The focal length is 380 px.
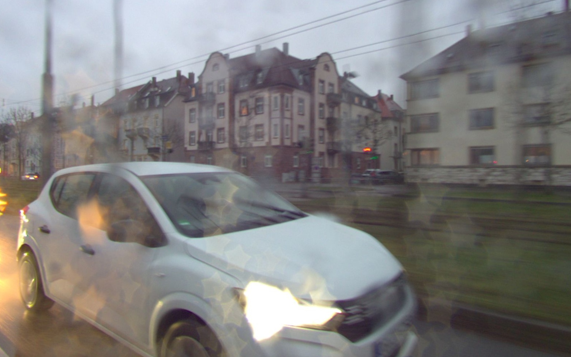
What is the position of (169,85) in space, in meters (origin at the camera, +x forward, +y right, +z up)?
(68.86, -21.87, 17.00)

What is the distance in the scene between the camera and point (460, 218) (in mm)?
10335

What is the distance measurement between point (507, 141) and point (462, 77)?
6.52 meters

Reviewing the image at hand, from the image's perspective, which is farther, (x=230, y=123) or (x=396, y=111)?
(x=396, y=111)

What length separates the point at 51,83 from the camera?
470 inches

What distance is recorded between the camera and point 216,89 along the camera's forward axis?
53.0 metres

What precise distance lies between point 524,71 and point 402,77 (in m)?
24.1

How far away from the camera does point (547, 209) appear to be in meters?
12.7

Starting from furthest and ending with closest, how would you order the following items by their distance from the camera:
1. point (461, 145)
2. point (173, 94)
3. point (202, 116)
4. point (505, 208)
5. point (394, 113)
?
point (394, 113), point (173, 94), point (202, 116), point (461, 145), point (505, 208)

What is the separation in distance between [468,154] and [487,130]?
239 cm

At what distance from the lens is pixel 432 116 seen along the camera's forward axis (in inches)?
1421

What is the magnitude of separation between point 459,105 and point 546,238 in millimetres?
30025

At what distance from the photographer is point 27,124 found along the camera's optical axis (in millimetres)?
44073

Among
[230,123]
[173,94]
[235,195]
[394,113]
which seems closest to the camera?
[235,195]

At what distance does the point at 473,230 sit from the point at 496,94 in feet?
95.2

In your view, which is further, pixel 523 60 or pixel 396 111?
pixel 396 111

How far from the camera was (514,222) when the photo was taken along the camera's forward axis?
32.5 ft

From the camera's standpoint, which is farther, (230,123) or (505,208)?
(230,123)

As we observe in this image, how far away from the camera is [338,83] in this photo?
5686 cm

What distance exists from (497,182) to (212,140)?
1381 inches

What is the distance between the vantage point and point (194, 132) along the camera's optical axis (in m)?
56.4

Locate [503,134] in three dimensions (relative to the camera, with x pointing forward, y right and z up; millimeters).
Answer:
(32857, 17805, 3600)

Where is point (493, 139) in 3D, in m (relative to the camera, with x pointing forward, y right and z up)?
(33.28, 17.22, 3.28)
